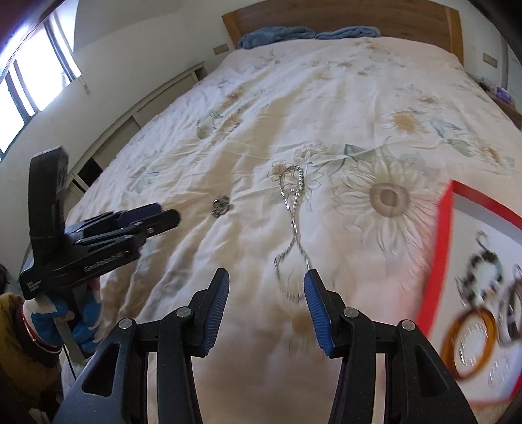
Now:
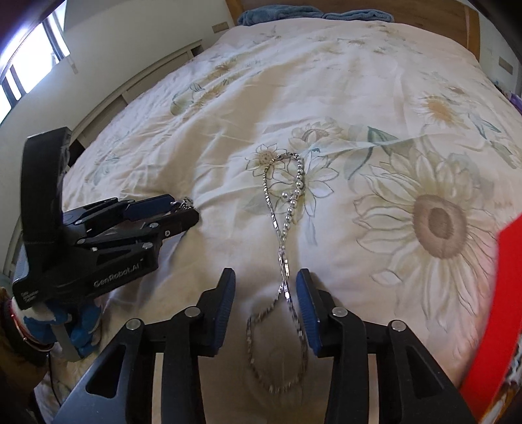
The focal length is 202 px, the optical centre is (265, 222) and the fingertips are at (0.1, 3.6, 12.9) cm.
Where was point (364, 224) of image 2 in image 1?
[338, 200]
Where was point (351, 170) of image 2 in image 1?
[331, 172]
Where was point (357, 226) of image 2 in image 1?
[334, 201]
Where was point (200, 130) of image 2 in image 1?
[231, 151]
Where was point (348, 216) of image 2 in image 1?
[329, 196]
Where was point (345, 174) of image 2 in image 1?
[327, 174]
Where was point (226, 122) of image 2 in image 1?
[249, 145]
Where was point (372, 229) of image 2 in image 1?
[343, 203]
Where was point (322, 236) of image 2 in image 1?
[315, 208]
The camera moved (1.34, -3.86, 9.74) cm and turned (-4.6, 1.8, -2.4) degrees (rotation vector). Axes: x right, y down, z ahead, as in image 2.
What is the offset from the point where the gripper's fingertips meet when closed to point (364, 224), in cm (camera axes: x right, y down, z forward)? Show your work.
Match in image 1: (338, 200)
Lens distortion: too large to triangulate
Depth ≈ 11.6 cm
Right of the camera ≈ 6.2 cm
Down from the camera ≈ 0.1 cm
Offset = (right, down, depth) - fingertips = (6.2, 0.1, 11.6) - (0.1, 3.6, 12.9) = (6.1, -3.5, -1.3) cm
Would the fingertips close on that exact spot? no
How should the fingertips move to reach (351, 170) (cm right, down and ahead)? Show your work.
Match in image 1: (331, 172)
Lens distortion: too large to triangulate
Depth ≈ 13.8 cm
Right of the camera ≈ 6.5 cm
Down from the camera ≈ -3.9 cm
Offset = (right, down, depth) - fingertips = (6.5, -3.9, 13.8) - (0.1, 3.6, 12.9) = (6.4, -7.5, 0.9) cm
Would the fingertips close on that exact spot? no
